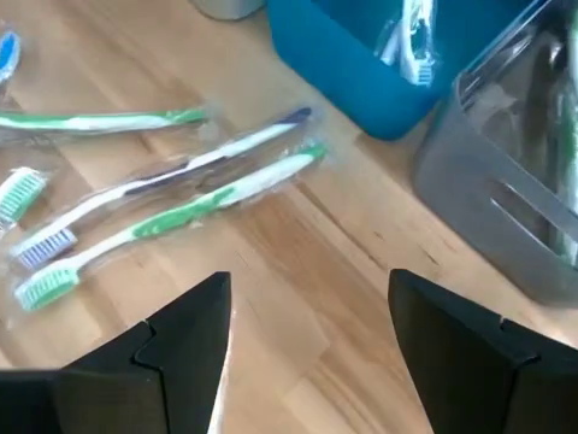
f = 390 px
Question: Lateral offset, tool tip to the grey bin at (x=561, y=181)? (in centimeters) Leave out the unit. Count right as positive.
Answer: +14.9

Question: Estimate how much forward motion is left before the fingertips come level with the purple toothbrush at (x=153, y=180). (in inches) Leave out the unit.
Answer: 4.6

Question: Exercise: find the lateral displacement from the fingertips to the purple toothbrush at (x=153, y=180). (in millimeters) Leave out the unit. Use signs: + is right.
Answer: -82

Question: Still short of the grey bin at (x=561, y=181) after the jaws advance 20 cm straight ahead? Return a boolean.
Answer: False

